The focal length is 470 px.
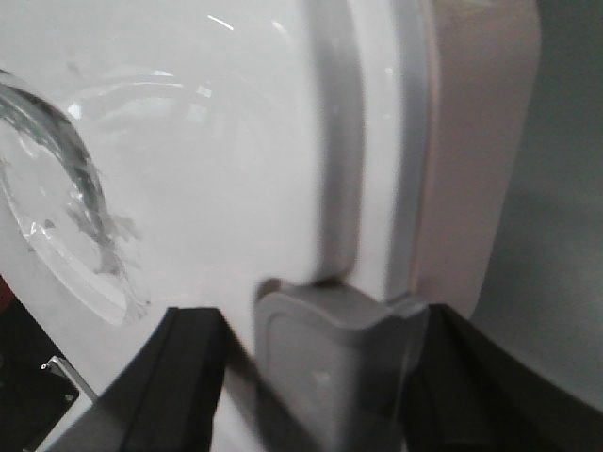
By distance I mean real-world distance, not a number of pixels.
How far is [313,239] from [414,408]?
0.038m

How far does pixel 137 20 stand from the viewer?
9.5 centimetres

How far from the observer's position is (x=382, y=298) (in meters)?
0.090

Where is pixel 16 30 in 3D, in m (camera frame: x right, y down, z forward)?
(-0.083, -0.052, 0.137)

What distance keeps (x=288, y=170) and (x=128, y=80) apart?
5.0cm

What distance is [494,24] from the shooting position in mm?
76

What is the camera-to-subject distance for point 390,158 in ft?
0.255

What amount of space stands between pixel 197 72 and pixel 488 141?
56mm

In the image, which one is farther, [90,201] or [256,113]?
[90,201]

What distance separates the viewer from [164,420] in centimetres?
7.2

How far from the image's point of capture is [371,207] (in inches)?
3.32

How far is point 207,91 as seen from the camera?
0.089 metres

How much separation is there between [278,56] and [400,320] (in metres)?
0.053

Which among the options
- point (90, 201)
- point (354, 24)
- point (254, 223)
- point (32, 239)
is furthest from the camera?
point (32, 239)

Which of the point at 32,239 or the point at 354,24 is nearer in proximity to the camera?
the point at 354,24

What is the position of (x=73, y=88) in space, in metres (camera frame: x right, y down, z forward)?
(-0.060, -0.032, 0.125)

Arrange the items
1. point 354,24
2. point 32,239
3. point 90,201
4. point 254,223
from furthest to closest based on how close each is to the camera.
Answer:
point 32,239, point 90,201, point 254,223, point 354,24

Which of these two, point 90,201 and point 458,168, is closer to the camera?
point 458,168

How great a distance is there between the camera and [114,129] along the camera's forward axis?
12.0cm

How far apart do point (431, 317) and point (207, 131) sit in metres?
0.060

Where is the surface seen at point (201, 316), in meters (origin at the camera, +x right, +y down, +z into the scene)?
(-0.022, 0.023, 0.102)

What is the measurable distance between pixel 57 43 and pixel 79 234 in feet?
0.229

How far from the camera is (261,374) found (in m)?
0.108
